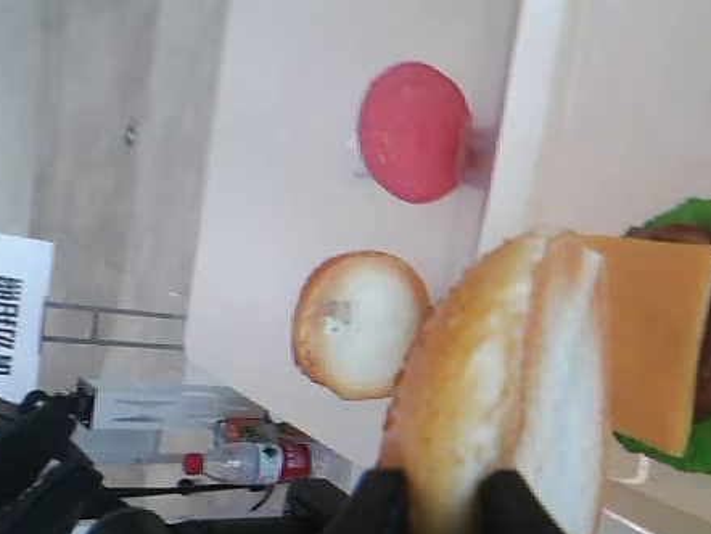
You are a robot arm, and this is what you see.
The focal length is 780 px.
- If you stood in front of the camera facing into its lens, which hand would be on the side of the bun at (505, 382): right or left?
- Left.
- With pixel columns counted from the left edge, is the bun's column minus the centre column positive or negative?
- Positive.
- If a function returns true when its first argument is farther from the camera, does `check(the red disc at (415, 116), the bun)` return true?
- Yes.
- Compared with the bun, does the red disc need the focus ring turned more toward infinity?
- Yes.
